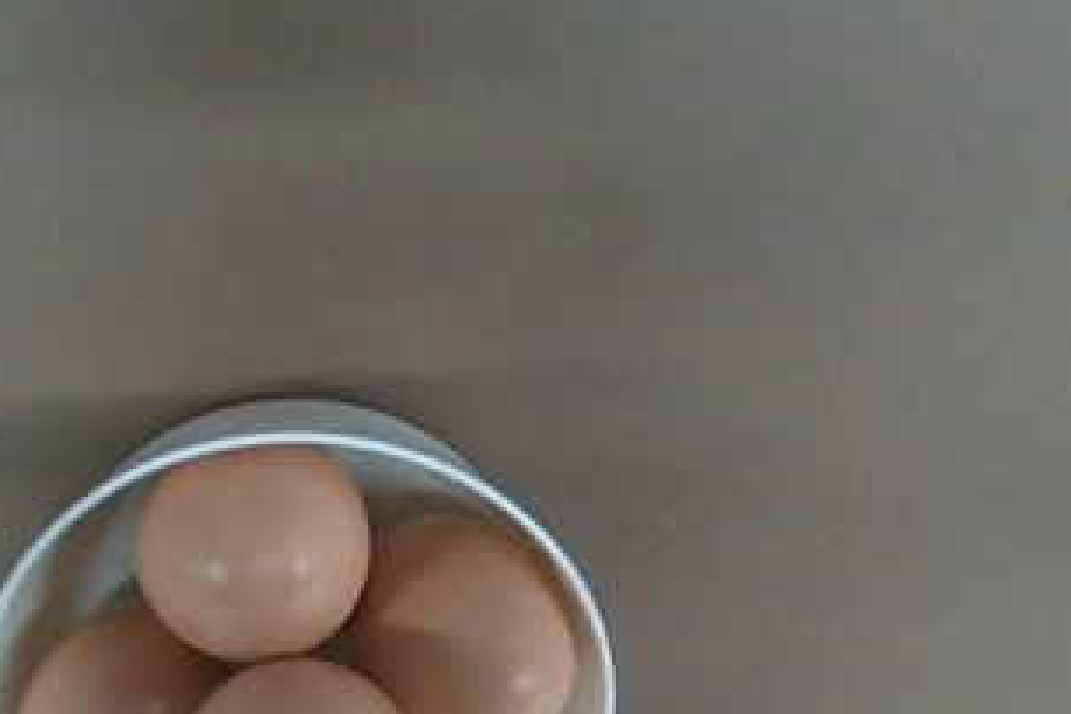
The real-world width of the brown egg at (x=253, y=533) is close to 4.0cm.
